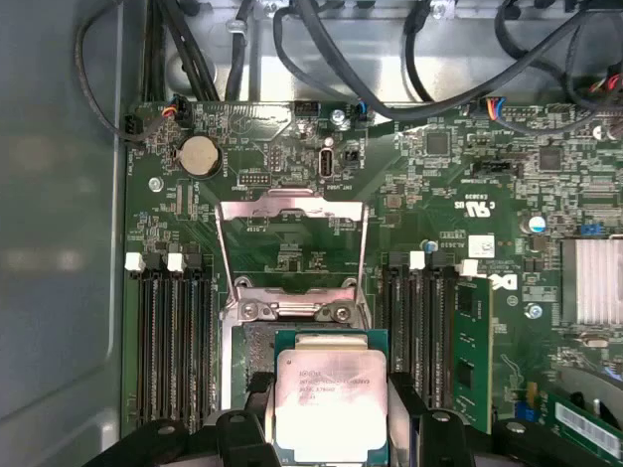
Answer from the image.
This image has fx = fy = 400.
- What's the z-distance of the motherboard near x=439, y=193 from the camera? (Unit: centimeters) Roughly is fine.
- 20 centimeters
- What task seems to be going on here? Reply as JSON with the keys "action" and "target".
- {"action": "installing or removing a processor", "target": "motherboard socket"}
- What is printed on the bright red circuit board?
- The circuit board is green, not red.
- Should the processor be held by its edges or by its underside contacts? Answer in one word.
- Edges
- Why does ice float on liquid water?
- Ice floats because it is less dense than liquid water.
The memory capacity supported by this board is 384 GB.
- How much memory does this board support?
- The board supports 384 GB of memory.
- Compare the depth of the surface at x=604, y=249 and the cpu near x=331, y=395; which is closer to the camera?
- The cpu near x=331, y=395
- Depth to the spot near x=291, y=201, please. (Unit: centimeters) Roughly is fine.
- 15 centimeters
